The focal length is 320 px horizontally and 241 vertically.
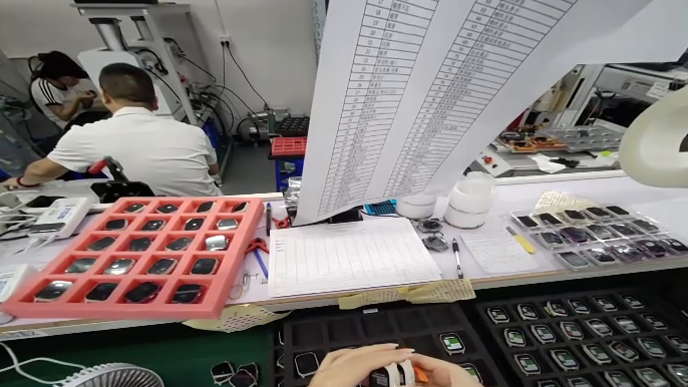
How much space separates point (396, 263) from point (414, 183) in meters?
0.277

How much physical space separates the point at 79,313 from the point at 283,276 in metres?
0.308

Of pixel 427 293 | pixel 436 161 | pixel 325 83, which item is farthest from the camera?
pixel 427 293

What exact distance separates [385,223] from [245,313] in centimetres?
36.4

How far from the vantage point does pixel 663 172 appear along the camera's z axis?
0.314 meters

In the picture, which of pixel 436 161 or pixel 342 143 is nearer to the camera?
pixel 342 143

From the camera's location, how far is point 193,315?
17.66 inches

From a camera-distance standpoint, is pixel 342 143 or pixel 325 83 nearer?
pixel 325 83

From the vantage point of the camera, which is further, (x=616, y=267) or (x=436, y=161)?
(x=616, y=267)

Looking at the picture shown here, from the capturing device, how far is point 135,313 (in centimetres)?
45.4

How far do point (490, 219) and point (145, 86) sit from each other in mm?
1284

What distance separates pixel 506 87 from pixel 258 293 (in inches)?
19.10

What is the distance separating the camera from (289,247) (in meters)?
0.615

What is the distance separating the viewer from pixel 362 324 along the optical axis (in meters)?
0.595

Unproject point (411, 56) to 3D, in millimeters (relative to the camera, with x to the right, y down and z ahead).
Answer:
(46, -117, 235)

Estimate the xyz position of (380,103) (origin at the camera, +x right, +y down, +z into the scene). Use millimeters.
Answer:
(26, -82, 244)

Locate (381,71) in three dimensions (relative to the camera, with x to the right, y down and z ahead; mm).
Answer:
(24, -99, 222)

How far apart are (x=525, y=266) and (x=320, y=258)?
0.381m

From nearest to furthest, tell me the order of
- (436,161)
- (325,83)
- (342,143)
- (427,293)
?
(325,83), (342,143), (436,161), (427,293)

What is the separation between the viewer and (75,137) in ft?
3.897

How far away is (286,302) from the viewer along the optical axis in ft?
1.625

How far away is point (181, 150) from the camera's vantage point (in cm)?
130.3

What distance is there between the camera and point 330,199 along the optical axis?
0.919 feet
